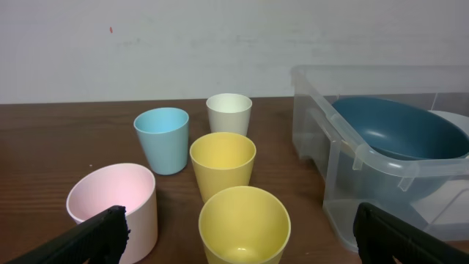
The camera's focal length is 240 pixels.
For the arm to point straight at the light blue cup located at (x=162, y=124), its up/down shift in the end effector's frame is 7.7 cm down.
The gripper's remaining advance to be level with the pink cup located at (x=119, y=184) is 13.6 cm.
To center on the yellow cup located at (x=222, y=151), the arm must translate left.
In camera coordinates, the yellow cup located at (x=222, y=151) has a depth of 31.8 cm.
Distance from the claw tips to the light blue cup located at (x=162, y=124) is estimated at 29.5 cm.
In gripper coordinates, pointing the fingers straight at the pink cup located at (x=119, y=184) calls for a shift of 12.6 cm to the left and 9.3 cm down.
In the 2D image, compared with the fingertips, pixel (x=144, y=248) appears lower.
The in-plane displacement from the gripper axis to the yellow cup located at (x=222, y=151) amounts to 1.8 cm to the left and 9.0 cm down.
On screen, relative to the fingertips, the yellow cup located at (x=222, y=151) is higher.
